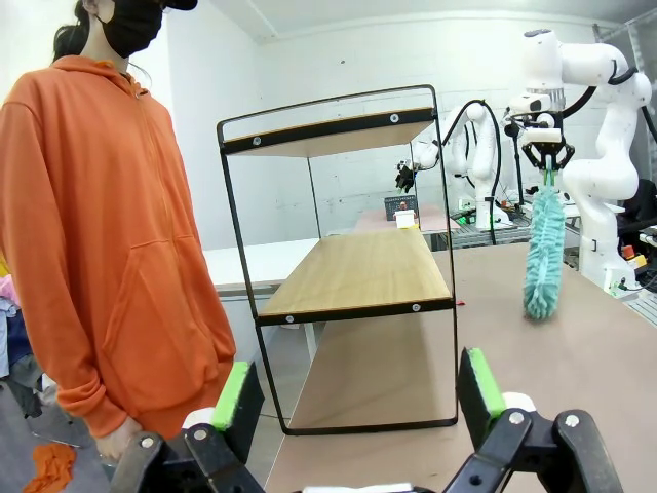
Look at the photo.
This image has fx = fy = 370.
depth of the point at [352, 459]: 14.2 in
the point at [535, 89]–the point at [54, 223] distance: 34.1 in
the point at [217, 279] depth value: 45.0 in
depth offset the point at [600, 24] relative to the point at [54, 223]: 95.0 in
closest between the point at [535, 89] and the point at [302, 136]: The point at [302, 136]
